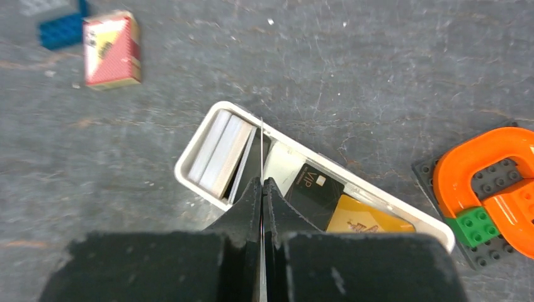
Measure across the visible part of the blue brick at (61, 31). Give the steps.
Physical size: about 7.8 cm
Endpoints: (41, 45), (89, 14)
Size in pixels = sqrt((89 - 41)^2 + (45 - 14)^2) = 57 px
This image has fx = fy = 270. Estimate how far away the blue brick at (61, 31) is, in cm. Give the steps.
Depth = focal length * physical size / size in pixels = 270 * 7.8 / 57 = 36.9 cm
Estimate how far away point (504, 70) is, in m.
0.329
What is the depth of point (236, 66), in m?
0.363
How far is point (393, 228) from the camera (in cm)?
30.0
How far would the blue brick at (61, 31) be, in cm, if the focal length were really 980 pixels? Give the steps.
Depth = focal length * physical size / size in pixels = 980 * 7.8 / 57 = 134.1 cm
